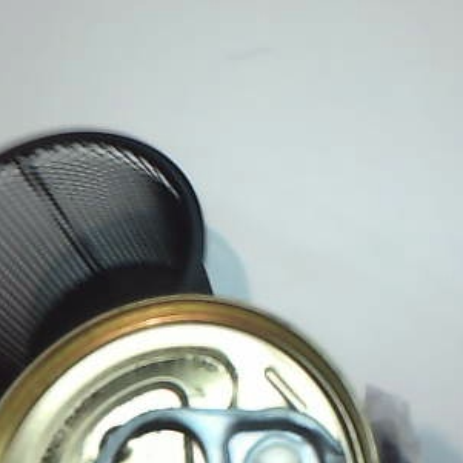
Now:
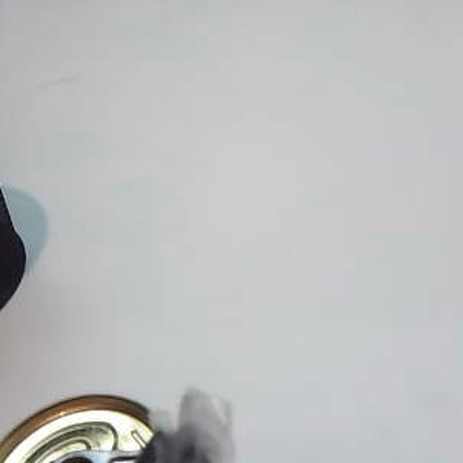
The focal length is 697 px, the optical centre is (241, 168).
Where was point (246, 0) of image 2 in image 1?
out of view
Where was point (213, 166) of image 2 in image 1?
[436, 237]
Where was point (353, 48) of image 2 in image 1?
out of view
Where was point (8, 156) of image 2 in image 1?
[199, 172]
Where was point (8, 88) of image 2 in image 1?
[192, 53]
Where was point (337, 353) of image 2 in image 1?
out of view
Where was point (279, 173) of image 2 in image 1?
out of view
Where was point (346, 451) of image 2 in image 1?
out of view
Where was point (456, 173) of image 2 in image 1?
out of view
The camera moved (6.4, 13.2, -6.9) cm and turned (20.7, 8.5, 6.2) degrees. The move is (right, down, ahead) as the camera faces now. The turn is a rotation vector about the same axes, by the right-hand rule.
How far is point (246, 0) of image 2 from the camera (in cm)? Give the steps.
Same point in image 1: out of view, so can't triangulate
Depth ≈ 52.3 cm
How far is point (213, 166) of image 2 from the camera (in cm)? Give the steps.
Same point in image 1: (436, 237)
Lens distortion: small
Corrected for the turn = (436, 237) rotated by (-20.7, -8.5, -6.2) degrees = (362, 488)
Parallax in y = 488 - 166 = 322 px
Pixels from centre = 488 - 168 = 320 px
Depth = (focal length * move down - pixels from centre * move ahead) / parallax = (697 * 13.2 - 320 * (-6.9)) / 322 = (9200.4 - (-2208)) / 322 = 11408.4 / 322 = 35.4 cm
